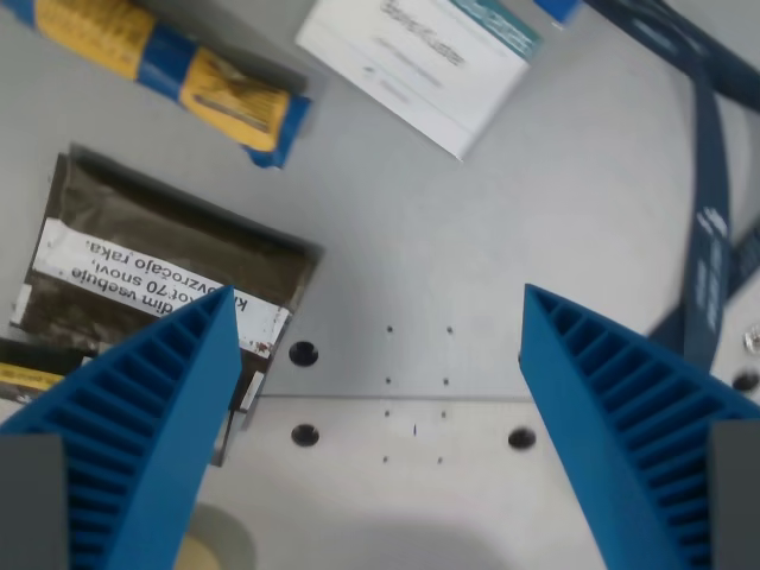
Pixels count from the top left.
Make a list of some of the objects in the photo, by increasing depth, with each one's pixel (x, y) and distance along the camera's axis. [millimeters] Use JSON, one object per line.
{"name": "yellow and blue tube", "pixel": [121, 37], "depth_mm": 327}
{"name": "white business card box", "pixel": [445, 68], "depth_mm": 367}
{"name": "brown tobacco pouch", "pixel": [119, 251], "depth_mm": 400}
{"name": "dark blue lanyard", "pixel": [714, 271], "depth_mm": 405}
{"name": "black and yellow package", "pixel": [26, 371], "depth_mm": 411}

